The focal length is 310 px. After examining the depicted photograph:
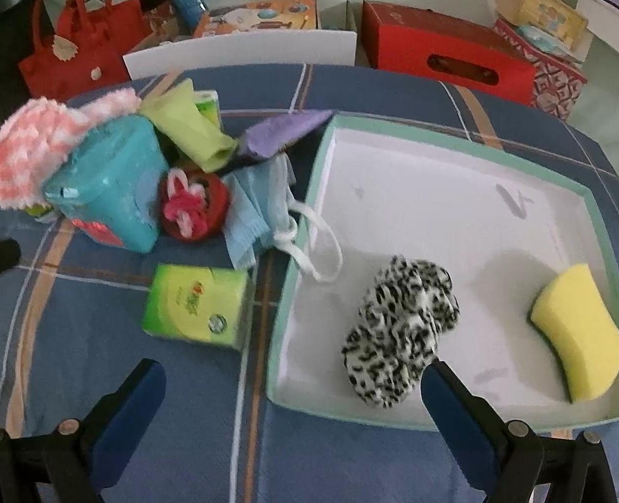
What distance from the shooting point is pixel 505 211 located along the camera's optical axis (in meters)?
0.238

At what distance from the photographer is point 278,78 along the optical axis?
362mm

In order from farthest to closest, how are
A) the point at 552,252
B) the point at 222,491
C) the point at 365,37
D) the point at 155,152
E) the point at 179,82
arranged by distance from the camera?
the point at 365,37, the point at 179,82, the point at 552,252, the point at 155,152, the point at 222,491

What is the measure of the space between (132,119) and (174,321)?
0.147 meters

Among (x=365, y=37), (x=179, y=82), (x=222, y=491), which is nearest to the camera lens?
(x=222, y=491)

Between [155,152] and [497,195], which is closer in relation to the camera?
[155,152]

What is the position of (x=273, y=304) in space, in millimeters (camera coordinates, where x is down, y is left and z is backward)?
(34, 23, -197)

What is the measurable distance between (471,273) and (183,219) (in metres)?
0.209

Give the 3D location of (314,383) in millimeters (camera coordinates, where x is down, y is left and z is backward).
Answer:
(77, -3, -169)

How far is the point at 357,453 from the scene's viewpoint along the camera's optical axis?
0.148 metres

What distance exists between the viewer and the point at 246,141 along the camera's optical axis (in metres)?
0.221

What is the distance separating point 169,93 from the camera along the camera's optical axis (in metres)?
0.211

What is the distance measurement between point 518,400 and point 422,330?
0.103 meters

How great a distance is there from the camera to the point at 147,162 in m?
0.188

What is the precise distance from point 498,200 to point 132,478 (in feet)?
1.195

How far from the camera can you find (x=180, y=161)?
8.82 inches

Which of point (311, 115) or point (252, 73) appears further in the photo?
point (252, 73)

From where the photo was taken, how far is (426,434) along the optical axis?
0.497 ft

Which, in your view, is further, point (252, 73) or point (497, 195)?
point (252, 73)

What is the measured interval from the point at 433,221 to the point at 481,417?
7.26 inches

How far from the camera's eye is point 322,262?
210 millimetres

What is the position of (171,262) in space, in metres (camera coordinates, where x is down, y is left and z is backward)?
(0.007, 0.104, -0.215)

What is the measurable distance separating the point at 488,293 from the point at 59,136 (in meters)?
0.314
